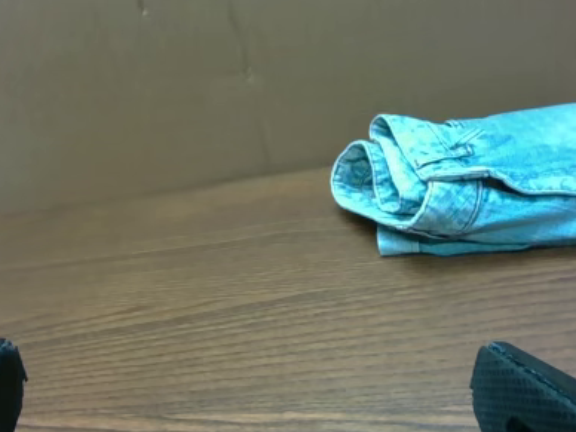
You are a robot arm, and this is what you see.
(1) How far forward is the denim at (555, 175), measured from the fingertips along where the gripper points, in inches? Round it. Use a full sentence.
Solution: The forward distance from the fingertips along the tool axis to the denim at (555, 175) is 11 in.
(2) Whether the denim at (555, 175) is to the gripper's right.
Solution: Yes.
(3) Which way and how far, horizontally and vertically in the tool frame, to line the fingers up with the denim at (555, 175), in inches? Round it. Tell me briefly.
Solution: It's 9 in right and 3 in down.
